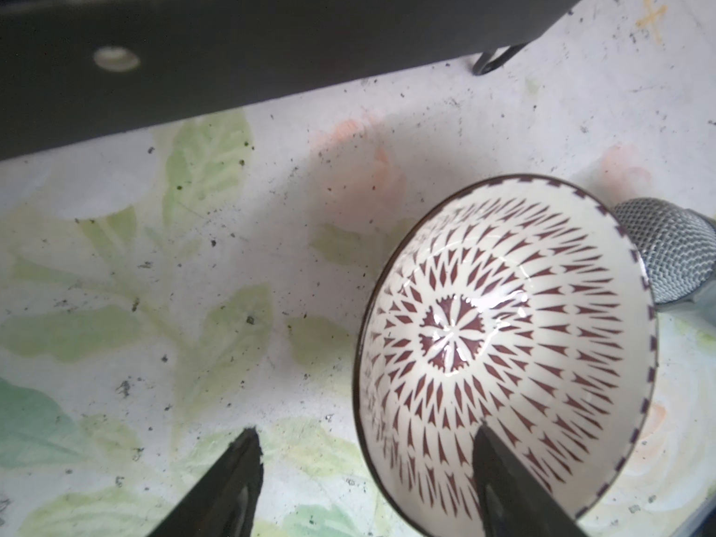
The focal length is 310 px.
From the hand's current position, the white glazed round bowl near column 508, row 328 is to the right.
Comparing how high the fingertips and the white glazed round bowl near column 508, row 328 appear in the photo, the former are lower.
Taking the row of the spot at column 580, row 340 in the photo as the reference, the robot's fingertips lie below it.
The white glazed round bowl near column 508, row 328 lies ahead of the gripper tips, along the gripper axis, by 58 millimeters.
